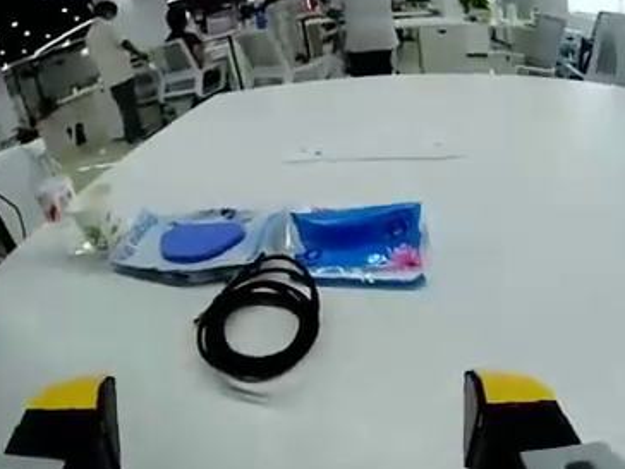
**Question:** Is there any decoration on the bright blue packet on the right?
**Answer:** Yes, it has a pink flower-like design near its lower right corner.

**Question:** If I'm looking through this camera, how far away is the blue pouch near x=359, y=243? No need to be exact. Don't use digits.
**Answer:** Thirty-six centimetres.

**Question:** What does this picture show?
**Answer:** It shows a robot gripper's view of a white table holding a coiled black cord and blue and white packets, with a busy workspace in the background.

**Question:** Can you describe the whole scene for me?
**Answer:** A coiled black cord lies on a large white table in front of some shiny blue and white packets. Two black gripper tips with yellow tops reach in from the bottom of the view. Behind the table is an office-like room with chairs, desks and a few people.

